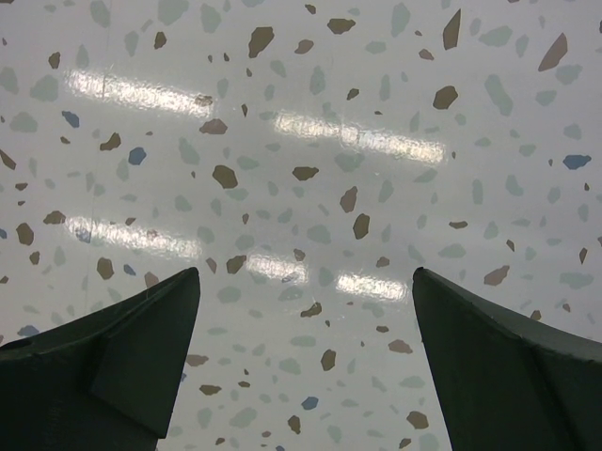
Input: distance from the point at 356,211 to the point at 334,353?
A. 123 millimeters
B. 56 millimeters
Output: A
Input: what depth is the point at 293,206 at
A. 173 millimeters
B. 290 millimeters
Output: B
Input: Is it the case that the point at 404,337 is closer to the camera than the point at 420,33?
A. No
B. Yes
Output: A
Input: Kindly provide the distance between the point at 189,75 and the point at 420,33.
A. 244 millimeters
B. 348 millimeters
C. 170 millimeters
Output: C
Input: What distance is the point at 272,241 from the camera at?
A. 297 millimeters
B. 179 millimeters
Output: A
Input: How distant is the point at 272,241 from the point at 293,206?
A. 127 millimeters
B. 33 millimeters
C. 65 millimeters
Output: B
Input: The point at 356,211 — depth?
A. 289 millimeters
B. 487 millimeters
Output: A
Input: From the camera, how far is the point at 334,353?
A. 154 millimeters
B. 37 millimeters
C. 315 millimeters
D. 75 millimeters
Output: C
